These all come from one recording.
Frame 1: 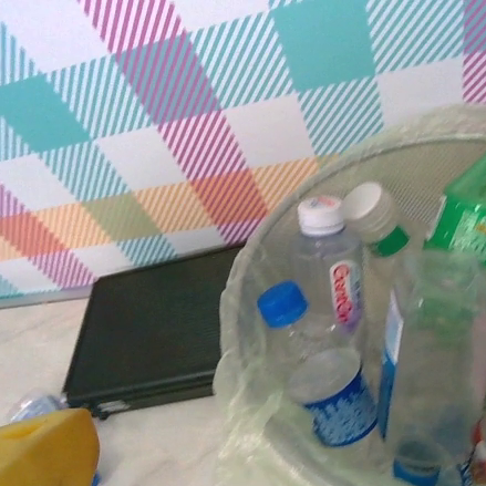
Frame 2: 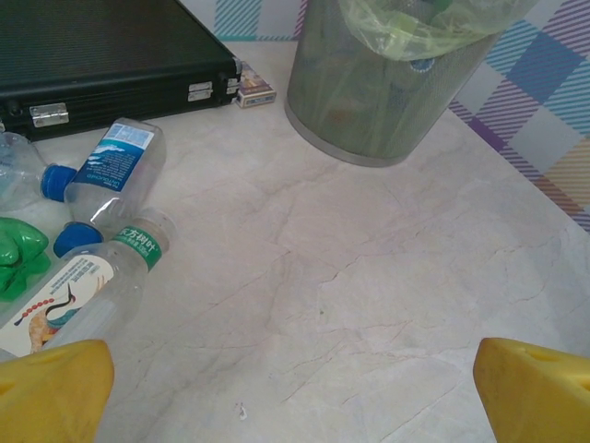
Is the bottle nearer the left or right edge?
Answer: left
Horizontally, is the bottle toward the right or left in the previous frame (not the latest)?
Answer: right
